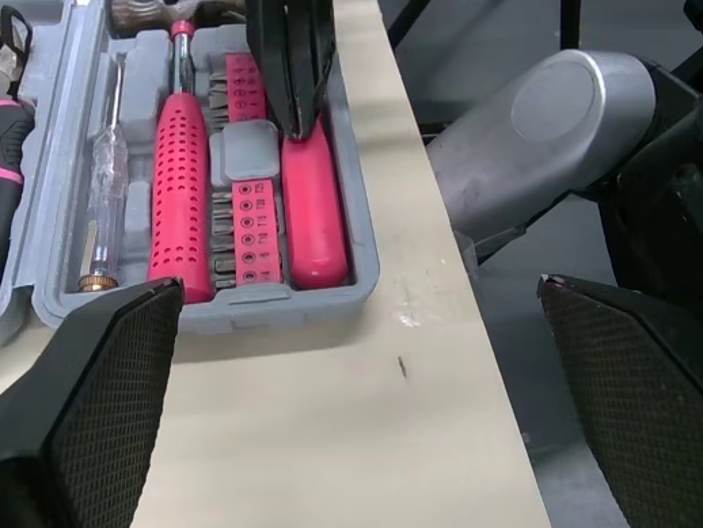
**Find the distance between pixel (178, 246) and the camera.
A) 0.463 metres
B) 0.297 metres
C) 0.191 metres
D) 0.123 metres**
C) 0.191 metres

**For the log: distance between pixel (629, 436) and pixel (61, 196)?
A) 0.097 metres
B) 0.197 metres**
B) 0.197 metres

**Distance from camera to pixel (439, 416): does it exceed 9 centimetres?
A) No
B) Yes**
B) Yes

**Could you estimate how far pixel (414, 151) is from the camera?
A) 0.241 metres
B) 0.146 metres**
A) 0.241 metres

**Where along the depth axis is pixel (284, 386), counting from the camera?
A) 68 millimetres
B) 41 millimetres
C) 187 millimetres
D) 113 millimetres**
C) 187 millimetres

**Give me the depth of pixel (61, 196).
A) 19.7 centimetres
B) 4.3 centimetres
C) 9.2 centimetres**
A) 19.7 centimetres

